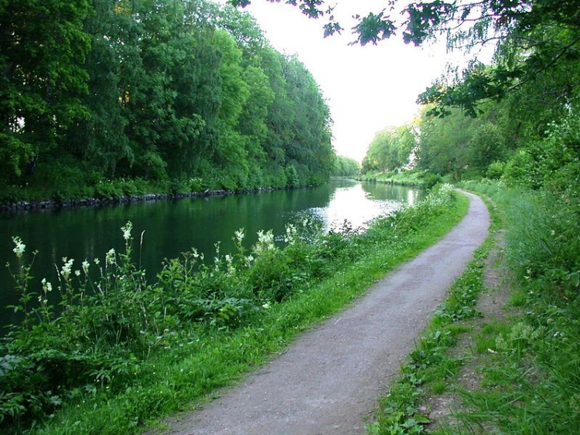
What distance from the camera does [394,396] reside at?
4.03 meters

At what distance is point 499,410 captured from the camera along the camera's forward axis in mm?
3043

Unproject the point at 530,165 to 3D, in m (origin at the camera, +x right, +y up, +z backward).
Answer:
(9.62, 2.07, -17.97)

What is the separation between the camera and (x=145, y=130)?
3594 centimetres

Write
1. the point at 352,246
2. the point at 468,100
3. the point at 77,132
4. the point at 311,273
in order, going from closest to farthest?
the point at 468,100
the point at 311,273
the point at 352,246
the point at 77,132

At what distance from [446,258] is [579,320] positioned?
7118 millimetres

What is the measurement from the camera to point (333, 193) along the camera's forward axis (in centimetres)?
5219

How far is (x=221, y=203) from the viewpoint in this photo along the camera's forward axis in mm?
33906

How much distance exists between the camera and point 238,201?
36.7m

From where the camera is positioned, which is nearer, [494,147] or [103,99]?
[103,99]

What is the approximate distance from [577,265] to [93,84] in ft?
101

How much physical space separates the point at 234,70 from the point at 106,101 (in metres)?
17.8

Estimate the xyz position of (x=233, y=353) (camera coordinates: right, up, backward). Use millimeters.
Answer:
(-664, -1611, -5324)

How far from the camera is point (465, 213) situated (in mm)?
20750

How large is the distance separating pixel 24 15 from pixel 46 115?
524 centimetres

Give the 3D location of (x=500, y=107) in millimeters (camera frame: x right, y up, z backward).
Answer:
(3731, 1944, -7965)

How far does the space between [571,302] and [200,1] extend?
43175mm

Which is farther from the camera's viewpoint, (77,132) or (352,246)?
(77,132)

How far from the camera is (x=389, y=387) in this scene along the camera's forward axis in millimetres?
4320

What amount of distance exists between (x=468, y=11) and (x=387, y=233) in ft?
31.6

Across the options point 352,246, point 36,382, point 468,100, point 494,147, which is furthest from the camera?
point 494,147

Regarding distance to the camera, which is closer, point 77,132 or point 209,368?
point 209,368

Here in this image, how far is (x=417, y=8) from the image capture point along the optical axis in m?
5.00
